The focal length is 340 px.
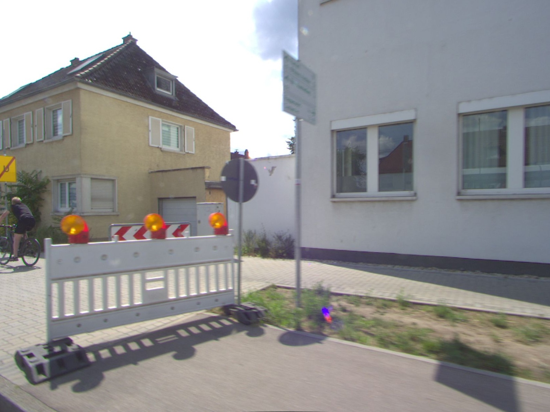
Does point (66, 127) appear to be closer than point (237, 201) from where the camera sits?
No

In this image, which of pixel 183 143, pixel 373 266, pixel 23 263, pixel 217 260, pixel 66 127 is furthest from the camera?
pixel 183 143

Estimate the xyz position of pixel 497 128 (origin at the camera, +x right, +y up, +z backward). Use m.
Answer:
(4.50, 1.50, -6.74)

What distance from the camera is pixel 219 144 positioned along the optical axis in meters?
19.7

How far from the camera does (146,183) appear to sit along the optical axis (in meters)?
15.6

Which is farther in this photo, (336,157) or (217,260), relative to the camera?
(336,157)

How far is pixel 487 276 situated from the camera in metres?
6.32

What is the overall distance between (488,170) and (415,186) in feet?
4.58

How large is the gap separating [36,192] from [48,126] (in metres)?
2.75

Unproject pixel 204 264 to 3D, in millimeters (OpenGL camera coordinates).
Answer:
(-912, -738, -4400)

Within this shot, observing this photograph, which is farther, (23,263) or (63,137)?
(63,137)

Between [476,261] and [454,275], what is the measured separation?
0.56 metres

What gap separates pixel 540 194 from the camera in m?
6.12

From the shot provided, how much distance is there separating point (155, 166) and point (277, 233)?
876cm

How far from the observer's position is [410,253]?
7.22m

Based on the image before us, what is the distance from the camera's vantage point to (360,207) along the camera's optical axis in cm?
783

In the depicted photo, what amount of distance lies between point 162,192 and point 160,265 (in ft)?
38.9

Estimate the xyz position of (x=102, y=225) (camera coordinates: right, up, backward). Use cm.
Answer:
(-694, -77, -1380)

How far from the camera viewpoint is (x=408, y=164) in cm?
1316

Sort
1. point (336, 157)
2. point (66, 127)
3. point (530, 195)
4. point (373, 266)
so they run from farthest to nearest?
point (66, 127)
point (336, 157)
point (373, 266)
point (530, 195)

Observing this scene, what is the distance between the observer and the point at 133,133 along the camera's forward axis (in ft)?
49.3

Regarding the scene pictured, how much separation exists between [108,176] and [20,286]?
8.26 meters

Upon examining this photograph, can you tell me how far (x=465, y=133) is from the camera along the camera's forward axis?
7079 mm
